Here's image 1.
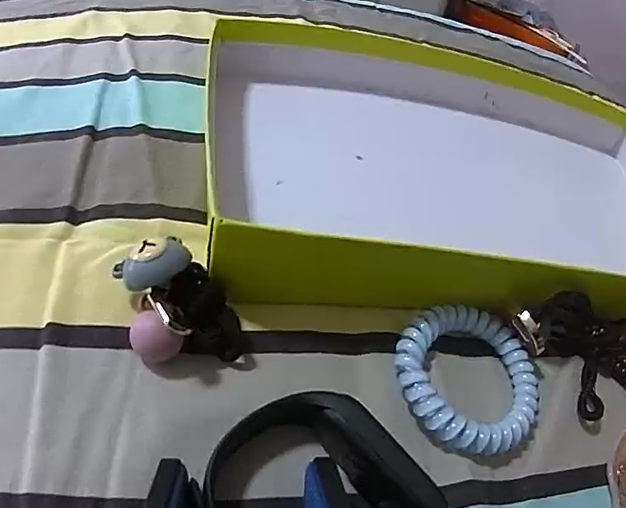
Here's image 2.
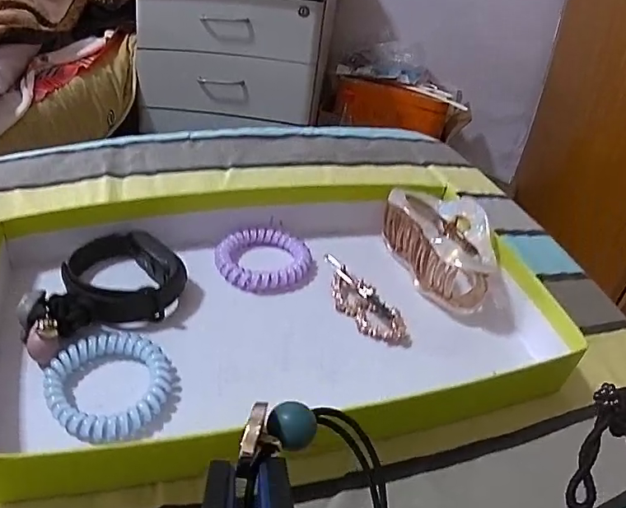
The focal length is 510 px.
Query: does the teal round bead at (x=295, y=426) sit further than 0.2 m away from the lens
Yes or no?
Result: No
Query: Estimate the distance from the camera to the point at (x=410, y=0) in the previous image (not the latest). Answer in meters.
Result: The camera is 0.948 m from the point at (x=410, y=0) in the previous image (not the latest).
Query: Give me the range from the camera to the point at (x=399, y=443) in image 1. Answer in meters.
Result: 0.138 m or so.
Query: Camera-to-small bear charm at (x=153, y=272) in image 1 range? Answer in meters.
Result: 0.131 m from the camera.
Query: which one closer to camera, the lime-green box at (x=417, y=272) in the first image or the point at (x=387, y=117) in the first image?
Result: Should be the lime-green box at (x=417, y=272) in the first image.
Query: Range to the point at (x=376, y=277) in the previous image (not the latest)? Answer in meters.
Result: It's roughly 0.155 m from the lens.
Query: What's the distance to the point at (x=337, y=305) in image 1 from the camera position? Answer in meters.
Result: That's 0.164 m.
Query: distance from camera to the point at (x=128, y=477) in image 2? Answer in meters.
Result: Approximately 0.156 m.
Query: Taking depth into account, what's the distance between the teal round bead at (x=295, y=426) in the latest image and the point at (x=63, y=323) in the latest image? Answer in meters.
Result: That's roughly 0.138 m.
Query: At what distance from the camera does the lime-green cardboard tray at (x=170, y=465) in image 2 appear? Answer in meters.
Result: It's roughly 0.159 m from the lens.
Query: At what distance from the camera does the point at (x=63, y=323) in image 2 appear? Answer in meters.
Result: 0.207 m.
